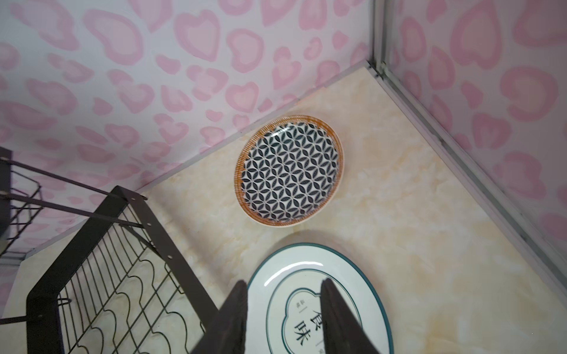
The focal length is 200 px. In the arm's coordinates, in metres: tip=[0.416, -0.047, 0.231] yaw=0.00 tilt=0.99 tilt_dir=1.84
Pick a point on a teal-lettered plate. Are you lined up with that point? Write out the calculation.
Teal-lettered plate: at (284, 328)
Where the gripper would land if lowered vertically: (341, 289)
Gap right in the image ~ -0.086 m
Gap up in the image ~ -0.048 m
Image right, in the arm's axes = (cos(yaw), sin(yaw)) = (cos(0.00), sin(0.00)) = (1.000, 0.000)
Image up, in the arm's axes = (-sin(yaw), cos(yaw)) = (0.000, 1.000)
Move = gap right * image right + gap up * image up = -0.086 * (1.000, 0.000) + (-0.048) * (0.000, 1.000) = (-0.086, -0.048) m
Goal = tip + move = (0.416, -0.047) + (-0.086, -0.048) = (0.330, -0.095) m
Length of the move = sqrt((-0.086)**2 + (-0.048)**2) = 0.098 m
Lined up (within 0.02 m)? 0.098 >= 0.02, so no
